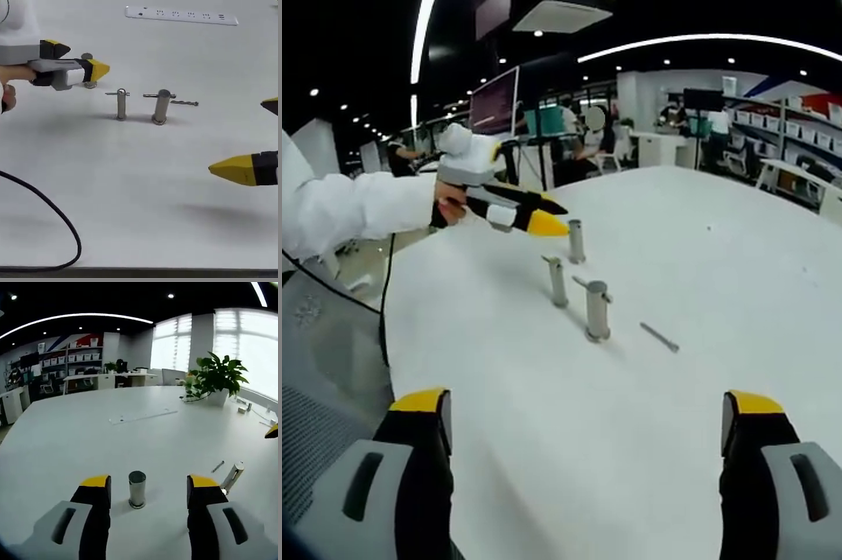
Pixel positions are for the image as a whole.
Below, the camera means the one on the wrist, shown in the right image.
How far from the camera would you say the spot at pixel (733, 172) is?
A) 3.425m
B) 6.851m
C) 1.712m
A
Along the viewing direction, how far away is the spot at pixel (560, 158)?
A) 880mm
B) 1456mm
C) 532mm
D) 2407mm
D
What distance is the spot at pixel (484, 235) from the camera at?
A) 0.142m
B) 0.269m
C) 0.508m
C
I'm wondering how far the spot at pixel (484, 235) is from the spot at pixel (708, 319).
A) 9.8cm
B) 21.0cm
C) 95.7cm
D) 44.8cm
D
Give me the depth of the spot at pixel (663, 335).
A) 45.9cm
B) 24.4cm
B
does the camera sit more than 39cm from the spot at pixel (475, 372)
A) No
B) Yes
A
